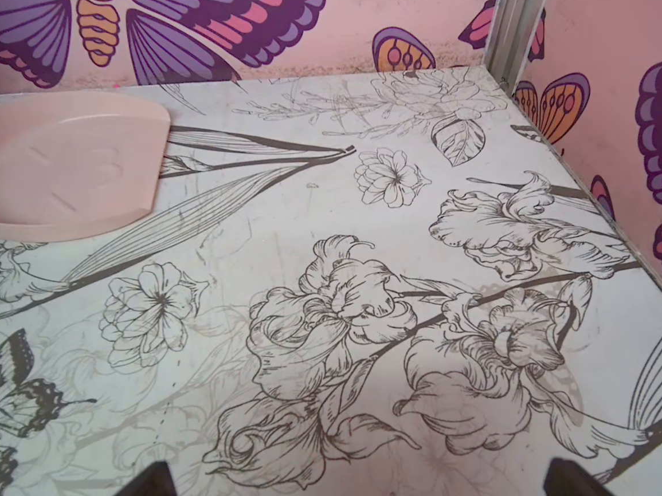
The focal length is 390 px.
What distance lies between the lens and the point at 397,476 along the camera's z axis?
16.0cm

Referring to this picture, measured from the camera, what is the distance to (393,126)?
33.5cm

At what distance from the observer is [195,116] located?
345 mm

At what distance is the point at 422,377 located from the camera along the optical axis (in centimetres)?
18.8

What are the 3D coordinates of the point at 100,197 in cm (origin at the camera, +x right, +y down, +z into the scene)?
(-15.3, -3.1, 27.5)

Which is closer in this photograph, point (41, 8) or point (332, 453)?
point (332, 453)

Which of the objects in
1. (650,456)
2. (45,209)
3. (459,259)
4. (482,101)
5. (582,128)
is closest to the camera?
(650,456)

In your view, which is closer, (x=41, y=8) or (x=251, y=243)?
(x=251, y=243)

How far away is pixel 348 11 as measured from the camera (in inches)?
15.50

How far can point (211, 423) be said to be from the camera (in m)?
0.178

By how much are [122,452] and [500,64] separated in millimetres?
460

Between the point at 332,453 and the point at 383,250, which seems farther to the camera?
the point at 383,250

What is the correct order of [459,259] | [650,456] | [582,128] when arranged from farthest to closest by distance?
[582,128], [459,259], [650,456]

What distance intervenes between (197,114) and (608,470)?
14.19 inches

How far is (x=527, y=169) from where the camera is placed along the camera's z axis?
29.5 cm

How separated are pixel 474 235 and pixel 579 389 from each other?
0.344ft

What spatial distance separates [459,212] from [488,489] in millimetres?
164

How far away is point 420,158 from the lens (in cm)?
30.5

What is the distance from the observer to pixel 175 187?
28.6cm

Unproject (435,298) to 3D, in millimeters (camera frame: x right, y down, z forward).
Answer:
(61, 27, 218)

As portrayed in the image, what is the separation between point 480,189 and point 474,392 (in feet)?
0.490

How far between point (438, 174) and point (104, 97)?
0.277 metres

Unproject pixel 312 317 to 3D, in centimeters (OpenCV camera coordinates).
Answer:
(-1.0, 3.6, 21.3)
